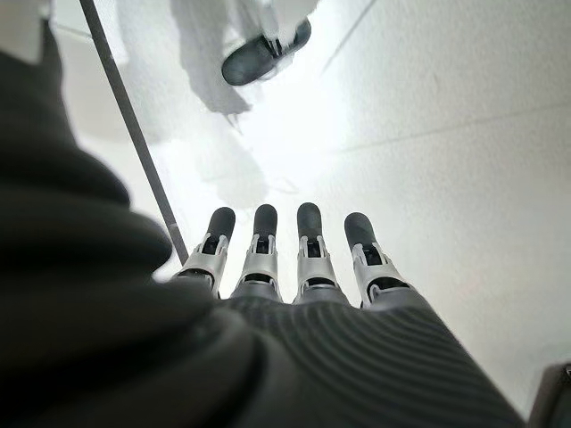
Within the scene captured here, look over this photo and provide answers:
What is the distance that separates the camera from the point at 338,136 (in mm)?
550

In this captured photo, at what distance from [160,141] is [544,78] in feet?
2.465

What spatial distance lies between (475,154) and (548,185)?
184 mm

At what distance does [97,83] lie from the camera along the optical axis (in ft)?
1.395

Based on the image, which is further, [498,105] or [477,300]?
[477,300]

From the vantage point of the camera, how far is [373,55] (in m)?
0.483

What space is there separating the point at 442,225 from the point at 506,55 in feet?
1.123

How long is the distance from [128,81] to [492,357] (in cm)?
119.8

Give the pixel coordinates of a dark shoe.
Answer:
(267,51)

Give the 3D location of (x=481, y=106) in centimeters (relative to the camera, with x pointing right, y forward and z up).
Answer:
(41.5, 50.1, 21.0)

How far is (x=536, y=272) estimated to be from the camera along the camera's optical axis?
0.644 m

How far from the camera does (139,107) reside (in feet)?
1.770

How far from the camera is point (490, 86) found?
0.485 meters

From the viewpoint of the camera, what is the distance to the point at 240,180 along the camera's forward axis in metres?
0.604

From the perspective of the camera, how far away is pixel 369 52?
48.1cm

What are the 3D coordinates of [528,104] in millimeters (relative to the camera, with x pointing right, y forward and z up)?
(502, 490, 213)
